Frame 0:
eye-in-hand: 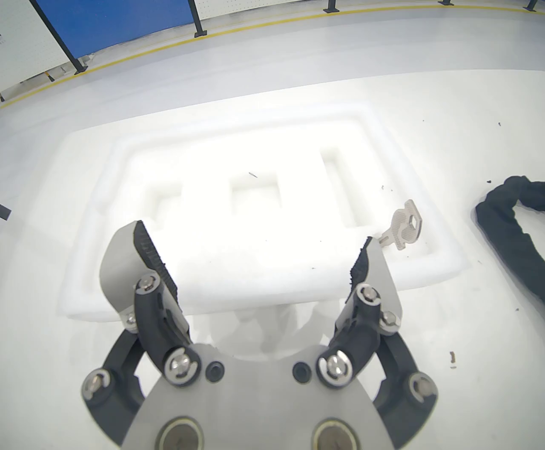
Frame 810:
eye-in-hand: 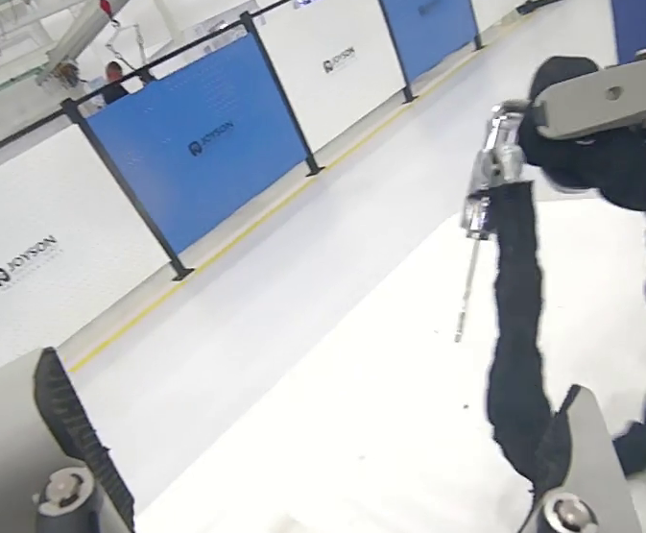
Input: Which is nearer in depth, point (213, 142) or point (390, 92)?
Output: point (213, 142)
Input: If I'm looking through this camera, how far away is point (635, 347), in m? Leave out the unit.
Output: 0.377
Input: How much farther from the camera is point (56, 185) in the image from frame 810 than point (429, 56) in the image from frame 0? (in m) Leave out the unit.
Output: 1.173
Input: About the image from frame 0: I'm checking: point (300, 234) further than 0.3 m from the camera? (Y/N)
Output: N
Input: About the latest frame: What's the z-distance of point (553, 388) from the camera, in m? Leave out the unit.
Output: 0.374
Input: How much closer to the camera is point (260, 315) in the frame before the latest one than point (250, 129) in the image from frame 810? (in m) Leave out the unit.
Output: 3.271
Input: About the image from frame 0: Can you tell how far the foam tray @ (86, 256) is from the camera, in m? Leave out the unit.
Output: 0.169
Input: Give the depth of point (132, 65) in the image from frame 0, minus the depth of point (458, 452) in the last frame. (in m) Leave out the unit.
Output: 1.526
